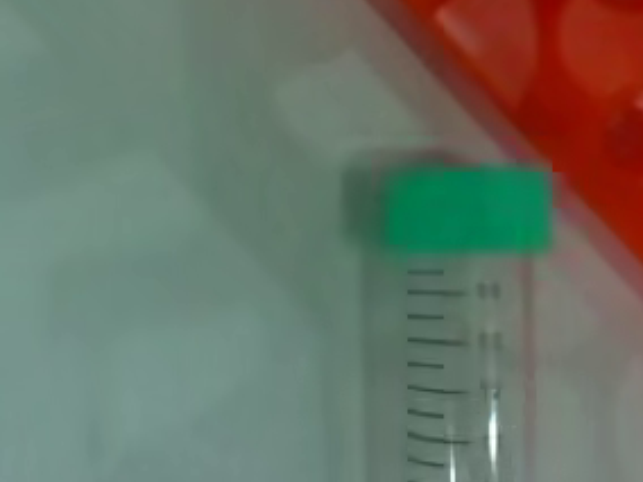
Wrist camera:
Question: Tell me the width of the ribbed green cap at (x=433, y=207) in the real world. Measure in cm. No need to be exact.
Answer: 1

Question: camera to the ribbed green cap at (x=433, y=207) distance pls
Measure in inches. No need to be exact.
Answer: 6

